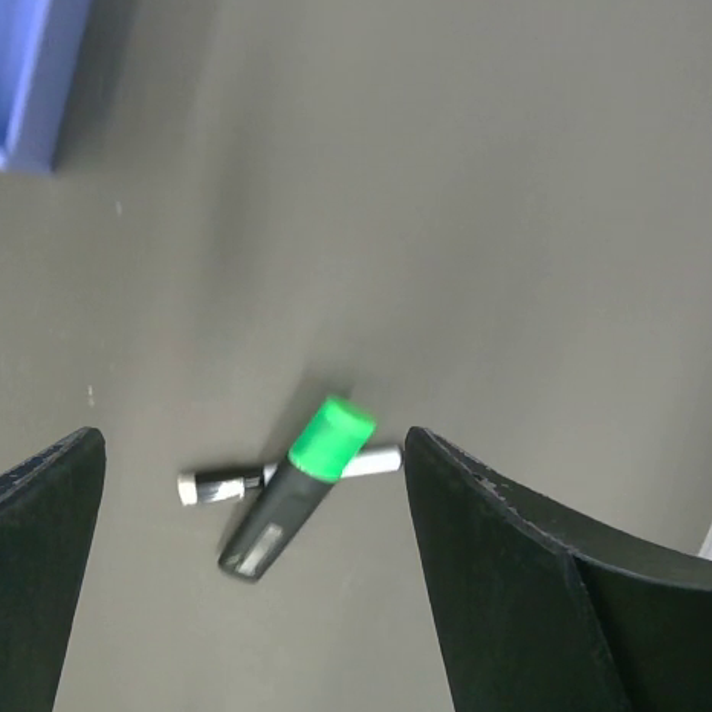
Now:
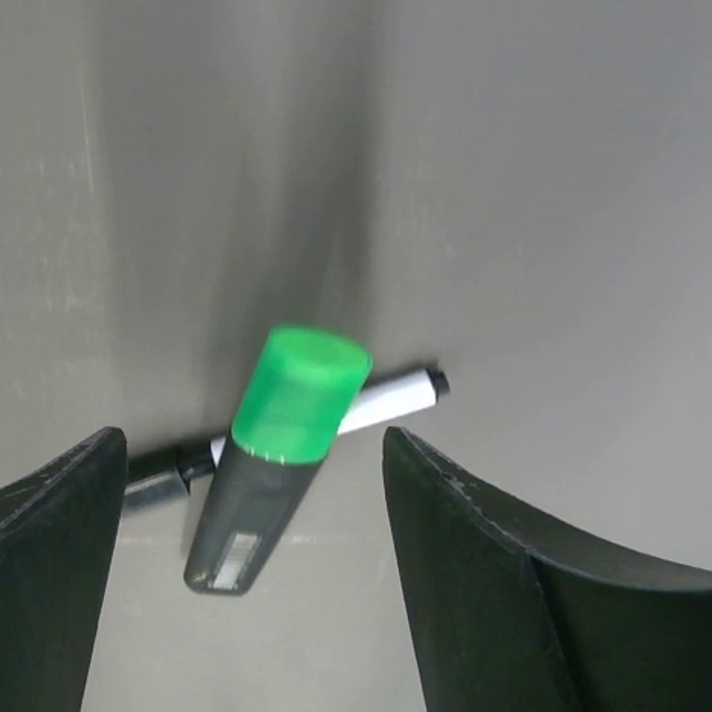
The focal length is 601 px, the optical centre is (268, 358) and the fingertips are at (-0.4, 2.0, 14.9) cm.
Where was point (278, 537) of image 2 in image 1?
[293, 535]
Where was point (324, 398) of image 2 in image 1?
[348, 440]
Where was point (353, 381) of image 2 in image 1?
[365, 433]
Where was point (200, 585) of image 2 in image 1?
[230, 568]
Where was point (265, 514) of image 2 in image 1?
[292, 514]
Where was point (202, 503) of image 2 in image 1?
[250, 505]
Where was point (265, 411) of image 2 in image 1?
[313, 441]
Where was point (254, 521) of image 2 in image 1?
[284, 518]
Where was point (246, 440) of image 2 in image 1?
[298, 458]
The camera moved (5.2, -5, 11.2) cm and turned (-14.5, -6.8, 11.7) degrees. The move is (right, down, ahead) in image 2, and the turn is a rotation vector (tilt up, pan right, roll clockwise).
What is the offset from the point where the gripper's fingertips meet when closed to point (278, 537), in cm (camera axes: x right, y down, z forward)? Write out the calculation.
Match in image 1: (293, 535)
Lens distortion: small
With the camera's turn undone = (293, 535) rotated by (14.5, 6.8, -11.7) degrees = (382, 365)
Parallax in y = 365 - 537 = -172 px
Pixels from centre = 365 - 358 = 7 px
Depth = (focal length × move down - pixels from centre × move ahead) / parallax = (601 × (-5) - 7 × 11.2) / (-172) = (-3005 - 78.4) / (-172) = -3083.4 / (-172) = 17.9 cm
Right of the camera = (x - centre x) × depth / focal length = (278 - 268) × 17.9 / 601 = 0.3 cm
Down from the camera = (y - centre y) × depth / focal length = (537 - 358) × 17.9 / 601 = 5.3 cm
Offset = (right, down, depth) - fingertips = (0.3, 5.3, 17.9) - (-0.4, 2.0, 14.9) = (0.7, 3.3, 3.0) cm
Between the fingers? no
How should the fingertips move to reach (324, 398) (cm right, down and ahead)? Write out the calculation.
Match in image 1: (348, 440)
Lens distortion: small
With the camera's turn undone = (348, 440) rotated by (14.5, 6.8, -11.7) degrees = (422, 262)
Parallax in y = 262 - 398 = -136 px
Pixels from centre = 262 - 358 = -96 px
Depth = (focal length × move down - pixels from centre × move ahead) / parallax = (601 × (-5) - (-96) × 11.2) / (-136) = (-3005 - (-1075.2)) / (-136) = -1929.8 / (-136) = 14.2 cm
Right of the camera = (x - centre x) × depth / focal length = (324 - 268) × 14.2 / 601 = 1.3 cm
Down from the camera = (y - centre y) × depth / focal length = (398 - 358) × 14.2 / 601 = 0.9 cm
Offset = (right, down, depth) - fingertips = (1.3, 0.9, 14.2) - (-0.4, 2.0, 14.9) = (1.7, -1.1, -0.7) cm
Between the fingers? maybe
